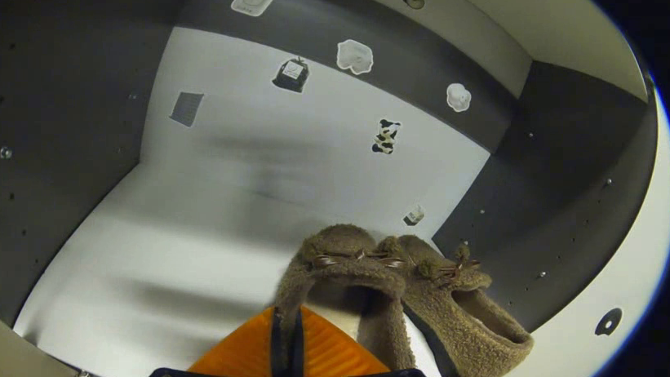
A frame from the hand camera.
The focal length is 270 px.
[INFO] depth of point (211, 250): 20.4 centimetres
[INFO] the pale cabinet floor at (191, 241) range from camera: 19.8 centimetres
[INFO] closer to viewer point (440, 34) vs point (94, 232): point (94, 232)
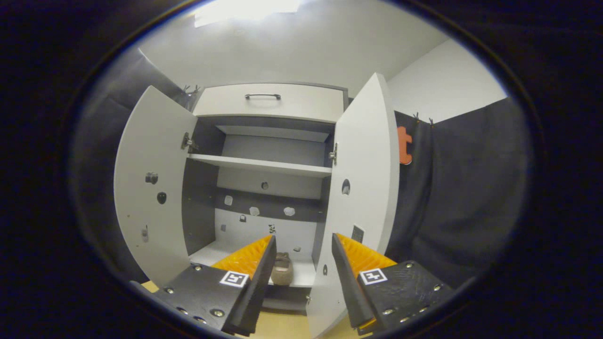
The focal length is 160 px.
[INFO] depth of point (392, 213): 15.8 centimetres
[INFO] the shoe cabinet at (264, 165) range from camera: 43.8 centimetres
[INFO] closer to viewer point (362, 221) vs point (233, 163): point (362, 221)
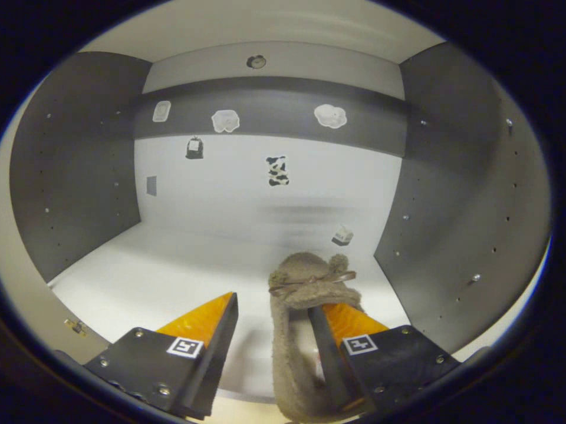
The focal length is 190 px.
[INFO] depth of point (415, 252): 21.7 centimetres
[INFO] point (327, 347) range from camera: 7.4 centimetres
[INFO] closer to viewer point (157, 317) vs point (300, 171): point (157, 317)
